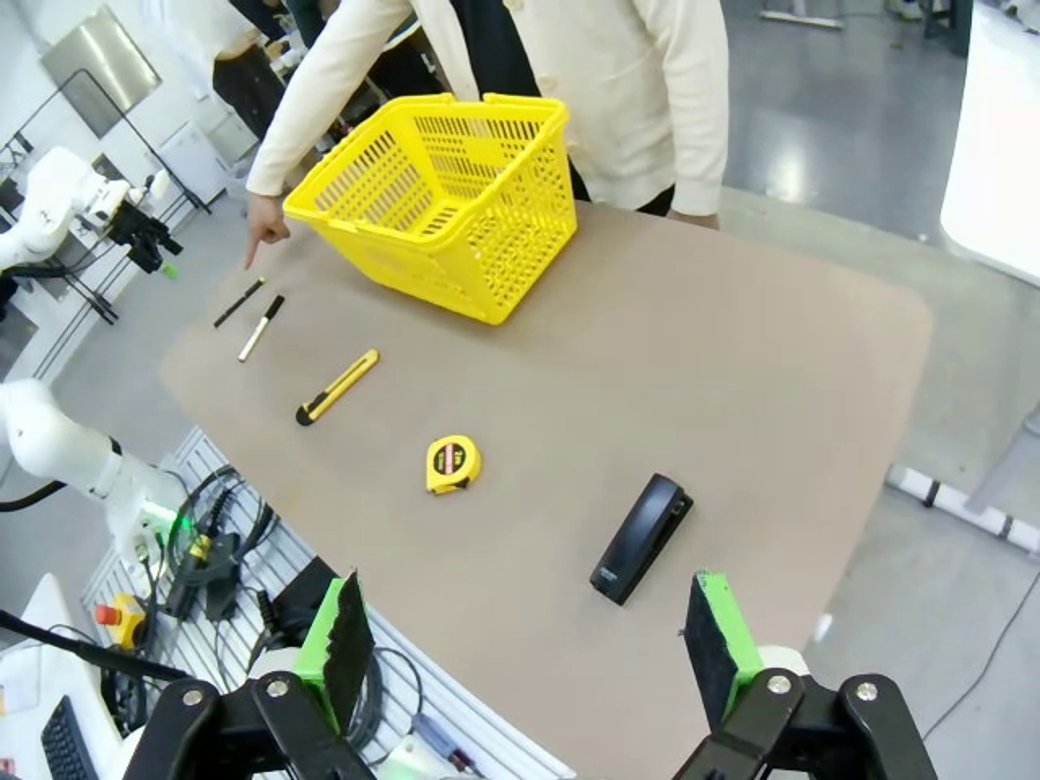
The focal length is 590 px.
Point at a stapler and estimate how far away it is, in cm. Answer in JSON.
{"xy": [641, 538], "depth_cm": 48.7}
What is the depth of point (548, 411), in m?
0.645
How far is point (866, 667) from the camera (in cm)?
110.6
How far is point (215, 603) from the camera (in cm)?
83.3
